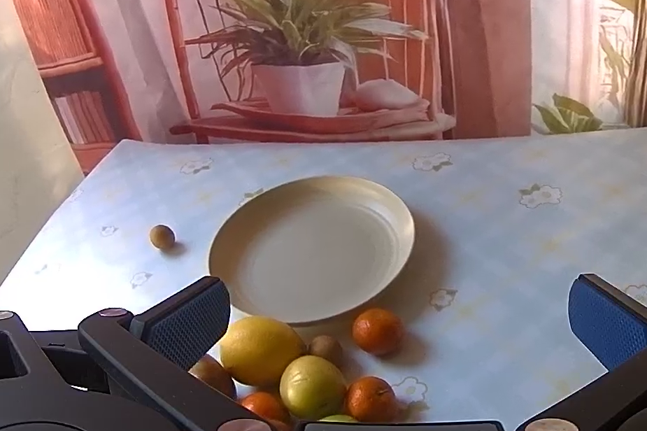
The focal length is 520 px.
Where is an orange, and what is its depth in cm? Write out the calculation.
Pixel: (378, 329)
Endpoints: (354, 321), (402, 341)
Span in pixels = √((402 − 354)² + (341 − 321)²) = 52 px
Real span ≈ 4.0 cm
Distance = focal length × real span / span in pixels = 520 × 4.0 / 52 = 40.0 cm
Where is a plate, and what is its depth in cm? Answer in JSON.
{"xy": [316, 247], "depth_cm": 50.1}
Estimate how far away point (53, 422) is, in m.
0.051
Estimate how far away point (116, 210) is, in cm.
60.0
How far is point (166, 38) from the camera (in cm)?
73.1
